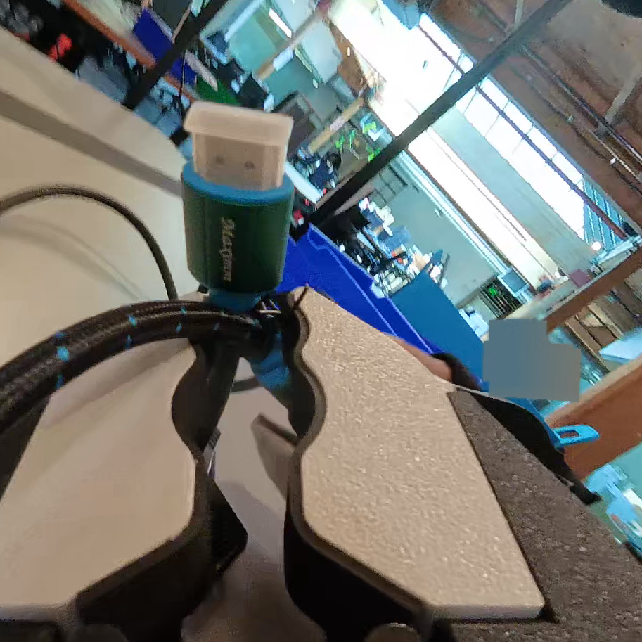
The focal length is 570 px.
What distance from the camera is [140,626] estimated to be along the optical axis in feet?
0.220

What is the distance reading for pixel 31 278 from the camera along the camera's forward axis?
0.974ft

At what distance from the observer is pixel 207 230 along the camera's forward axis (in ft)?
0.326

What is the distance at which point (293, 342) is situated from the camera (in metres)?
0.120

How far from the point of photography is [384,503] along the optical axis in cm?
7.6

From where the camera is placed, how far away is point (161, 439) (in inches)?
3.24

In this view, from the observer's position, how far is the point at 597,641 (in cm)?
6.3
